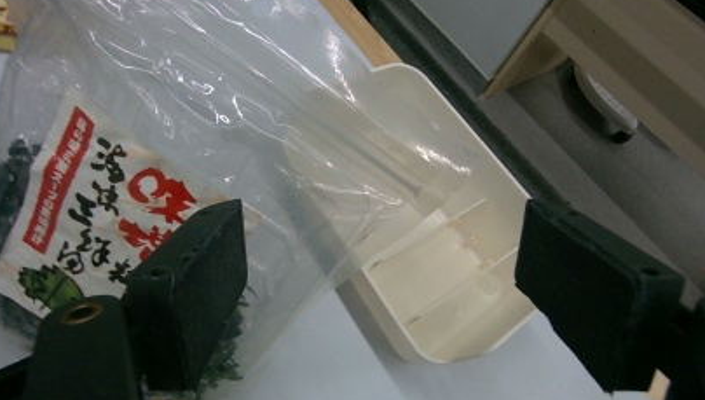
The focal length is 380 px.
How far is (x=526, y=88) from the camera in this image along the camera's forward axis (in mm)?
1638

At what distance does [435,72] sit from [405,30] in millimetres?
251

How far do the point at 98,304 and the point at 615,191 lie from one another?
173.4cm

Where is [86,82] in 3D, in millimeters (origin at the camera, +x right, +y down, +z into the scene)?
(-116, -51, 162)

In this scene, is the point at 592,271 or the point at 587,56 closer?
the point at 592,271

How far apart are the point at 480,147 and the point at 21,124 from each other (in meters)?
0.301

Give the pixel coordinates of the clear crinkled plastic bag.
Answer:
(269, 84)

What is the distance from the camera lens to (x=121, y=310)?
0.060 metres

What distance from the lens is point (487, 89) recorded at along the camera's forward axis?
1.504 meters

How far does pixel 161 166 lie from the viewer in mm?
161

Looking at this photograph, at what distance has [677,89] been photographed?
1.056m

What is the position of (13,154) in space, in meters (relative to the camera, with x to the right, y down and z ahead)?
(-0.157, -0.021, 0.172)

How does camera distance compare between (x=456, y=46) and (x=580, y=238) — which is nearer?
(x=580, y=238)

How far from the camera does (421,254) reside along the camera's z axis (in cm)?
35.5

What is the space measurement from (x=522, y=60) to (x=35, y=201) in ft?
5.143

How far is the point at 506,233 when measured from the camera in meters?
0.330

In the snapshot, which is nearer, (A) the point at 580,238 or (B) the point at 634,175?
(A) the point at 580,238

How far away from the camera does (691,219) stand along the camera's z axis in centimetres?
147.9
